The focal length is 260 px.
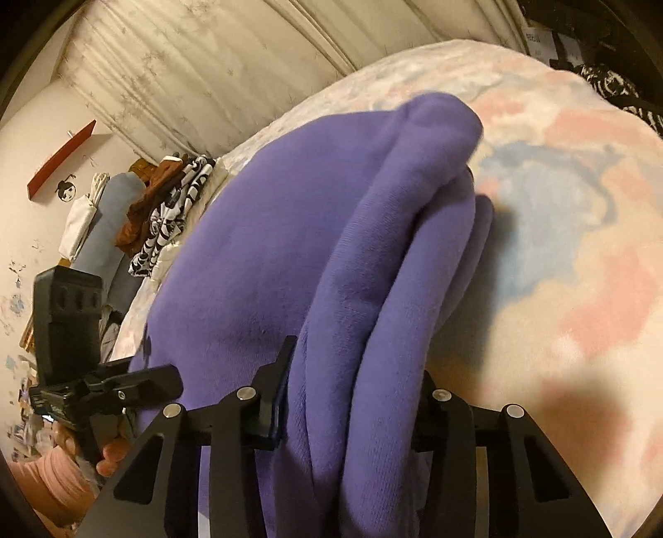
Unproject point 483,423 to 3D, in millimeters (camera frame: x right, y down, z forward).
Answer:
(51, 50, 65)

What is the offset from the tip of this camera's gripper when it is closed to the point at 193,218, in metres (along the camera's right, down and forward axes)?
(-0.341, -0.183, 0.395)

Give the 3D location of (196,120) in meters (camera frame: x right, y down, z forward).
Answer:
(-0.983, -1.133, 1.325)

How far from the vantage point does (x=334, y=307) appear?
9.0cm

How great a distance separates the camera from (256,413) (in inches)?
3.05

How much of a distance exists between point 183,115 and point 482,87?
6.050 ft

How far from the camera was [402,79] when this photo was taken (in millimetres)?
602

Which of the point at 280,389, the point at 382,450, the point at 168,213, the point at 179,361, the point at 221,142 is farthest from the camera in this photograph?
the point at 221,142

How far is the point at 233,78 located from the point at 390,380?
5.723 ft

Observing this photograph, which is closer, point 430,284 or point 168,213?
point 430,284

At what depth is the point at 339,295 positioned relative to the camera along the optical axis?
91mm

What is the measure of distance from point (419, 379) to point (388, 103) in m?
0.69

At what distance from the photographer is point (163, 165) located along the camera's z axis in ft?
2.00

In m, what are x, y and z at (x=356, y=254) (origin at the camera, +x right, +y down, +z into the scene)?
(0.008, -0.009, 0.093)

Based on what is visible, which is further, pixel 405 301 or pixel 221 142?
pixel 221 142

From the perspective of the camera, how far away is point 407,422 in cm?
6.8

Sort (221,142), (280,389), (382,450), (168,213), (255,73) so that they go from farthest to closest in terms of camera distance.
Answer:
(221,142)
(255,73)
(168,213)
(280,389)
(382,450)

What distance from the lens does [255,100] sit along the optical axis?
4.049 feet

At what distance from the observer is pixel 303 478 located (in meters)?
0.07

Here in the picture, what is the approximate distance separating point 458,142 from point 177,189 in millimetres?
641

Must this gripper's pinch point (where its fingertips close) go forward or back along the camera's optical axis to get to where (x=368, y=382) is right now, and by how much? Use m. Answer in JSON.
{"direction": "back", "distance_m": 0.052}

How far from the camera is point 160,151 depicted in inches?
58.84

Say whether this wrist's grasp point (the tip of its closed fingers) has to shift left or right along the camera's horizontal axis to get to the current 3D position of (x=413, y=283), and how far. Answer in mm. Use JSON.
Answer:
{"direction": "right", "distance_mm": 27}

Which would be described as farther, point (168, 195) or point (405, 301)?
point (168, 195)

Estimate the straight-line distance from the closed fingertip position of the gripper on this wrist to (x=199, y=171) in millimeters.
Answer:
655

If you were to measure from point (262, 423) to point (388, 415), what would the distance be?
0.04 metres

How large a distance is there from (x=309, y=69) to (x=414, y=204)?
4.905ft
